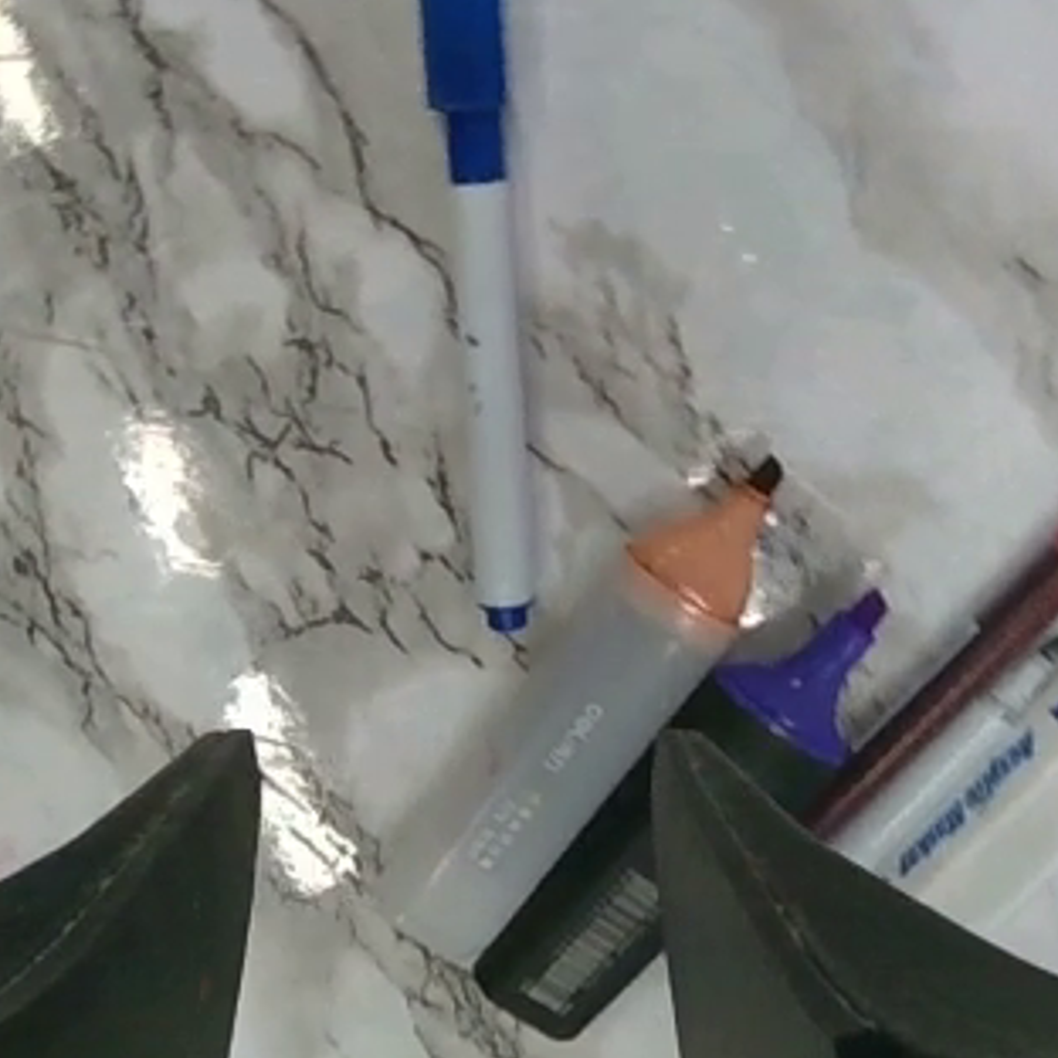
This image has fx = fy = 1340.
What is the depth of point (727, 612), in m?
0.213
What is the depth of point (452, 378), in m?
0.214
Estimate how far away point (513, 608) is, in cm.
22.0
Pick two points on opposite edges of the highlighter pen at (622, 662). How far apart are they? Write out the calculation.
Real size ≈ 10.6 cm
Edge pixels: (406, 932), (778, 470)
Size in pixels = √((778 - 406)² + (932 - 470)²) = 593 px
